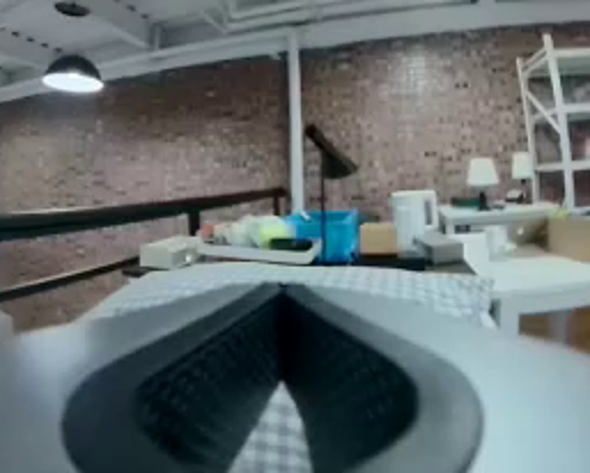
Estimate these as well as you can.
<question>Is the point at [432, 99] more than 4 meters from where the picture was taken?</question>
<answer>Nope.</answer>
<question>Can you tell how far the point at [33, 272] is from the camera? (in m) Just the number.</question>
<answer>4.726</answer>
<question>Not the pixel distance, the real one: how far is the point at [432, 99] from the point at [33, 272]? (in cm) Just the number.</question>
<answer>587.2</answer>
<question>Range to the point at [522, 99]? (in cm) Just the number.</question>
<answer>263.4</answer>
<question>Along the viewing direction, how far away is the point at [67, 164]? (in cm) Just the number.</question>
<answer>424.1</answer>
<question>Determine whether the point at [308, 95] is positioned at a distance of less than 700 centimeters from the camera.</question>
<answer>Yep.</answer>
